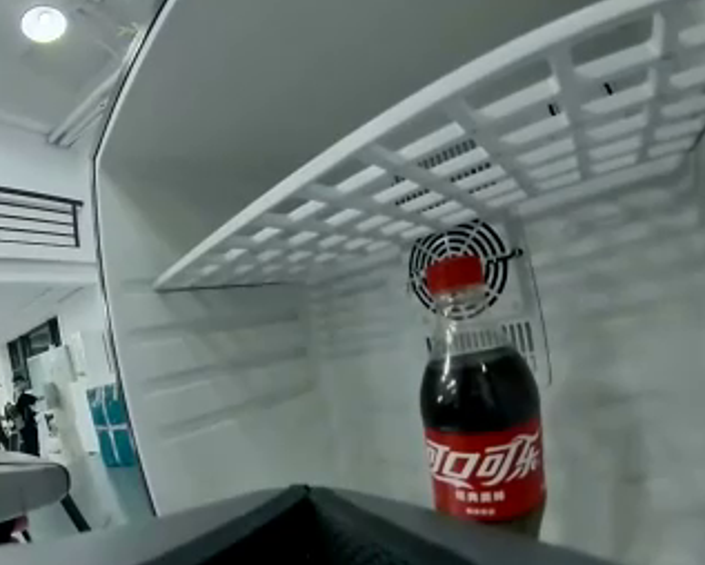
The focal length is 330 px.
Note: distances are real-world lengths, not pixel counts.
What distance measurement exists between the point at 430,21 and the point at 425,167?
0.320ft

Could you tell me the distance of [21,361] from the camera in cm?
354.7

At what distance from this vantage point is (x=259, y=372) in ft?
1.00

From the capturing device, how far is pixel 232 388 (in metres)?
0.28

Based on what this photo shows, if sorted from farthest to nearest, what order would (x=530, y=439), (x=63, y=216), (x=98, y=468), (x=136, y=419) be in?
(x=63, y=216), (x=98, y=468), (x=136, y=419), (x=530, y=439)

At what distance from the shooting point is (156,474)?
214 millimetres

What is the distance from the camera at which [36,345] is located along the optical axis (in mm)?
3671

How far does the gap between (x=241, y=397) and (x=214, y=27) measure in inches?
11.01

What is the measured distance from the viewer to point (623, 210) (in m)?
0.19

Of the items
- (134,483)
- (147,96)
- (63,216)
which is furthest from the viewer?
(63,216)

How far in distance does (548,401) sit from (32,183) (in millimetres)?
5304

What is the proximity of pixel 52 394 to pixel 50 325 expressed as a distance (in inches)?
40.88

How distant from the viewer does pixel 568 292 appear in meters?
0.22

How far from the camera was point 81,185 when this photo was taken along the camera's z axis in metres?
3.85

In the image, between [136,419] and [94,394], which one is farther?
[94,394]

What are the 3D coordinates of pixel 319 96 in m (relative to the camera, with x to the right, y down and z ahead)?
(-0.022, -0.131, 0.225)

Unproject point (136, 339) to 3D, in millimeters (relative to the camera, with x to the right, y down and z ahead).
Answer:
(-170, 42, 232)

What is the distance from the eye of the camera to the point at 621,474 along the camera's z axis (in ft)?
0.60

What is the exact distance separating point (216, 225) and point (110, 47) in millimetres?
4704

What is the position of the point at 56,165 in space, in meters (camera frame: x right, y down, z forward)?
(-4.007, -1.754, 3.612)

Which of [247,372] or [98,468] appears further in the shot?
[98,468]

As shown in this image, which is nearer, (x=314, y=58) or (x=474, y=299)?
(x=474, y=299)

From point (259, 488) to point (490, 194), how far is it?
1.012 ft
